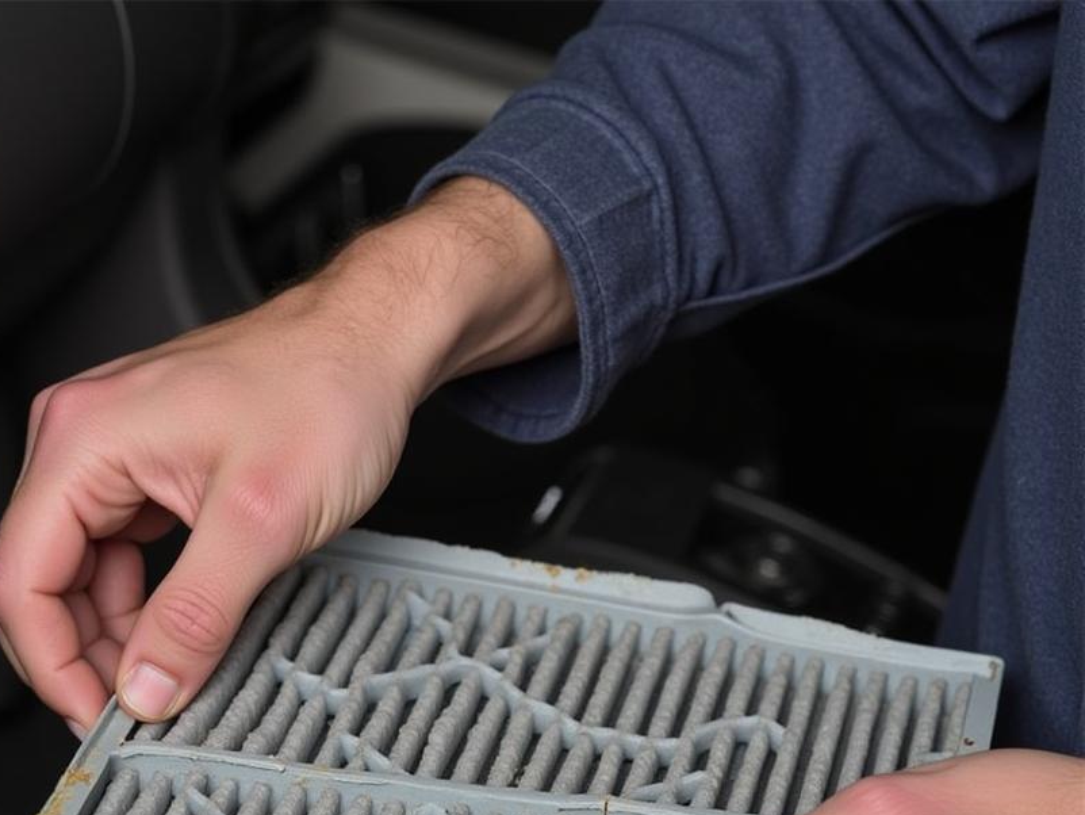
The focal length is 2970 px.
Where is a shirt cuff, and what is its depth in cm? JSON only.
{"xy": [590, 249], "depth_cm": 85.0}
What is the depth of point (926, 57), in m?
0.89
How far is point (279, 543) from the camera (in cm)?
75.7
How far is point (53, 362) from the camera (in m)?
1.13
